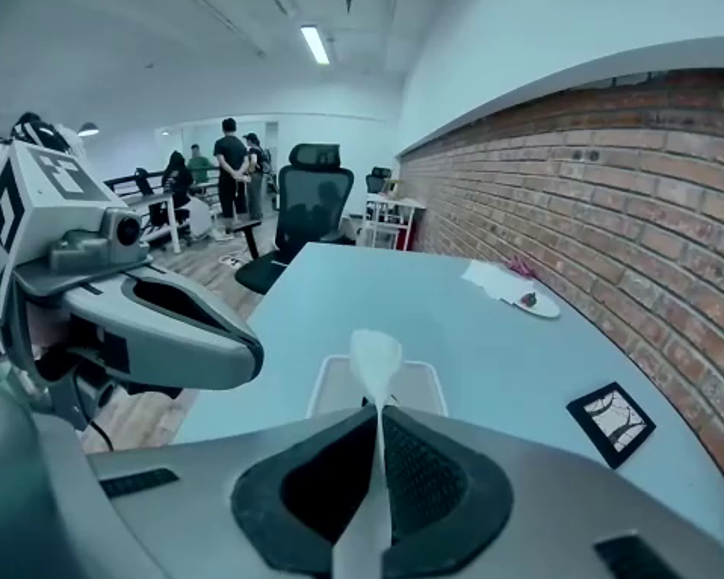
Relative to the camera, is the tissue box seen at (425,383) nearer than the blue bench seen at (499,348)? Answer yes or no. Yes.
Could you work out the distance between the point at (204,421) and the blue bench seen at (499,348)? 43.3 centimeters.
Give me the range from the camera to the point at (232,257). 250.9 centimeters.
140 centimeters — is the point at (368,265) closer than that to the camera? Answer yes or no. Yes.
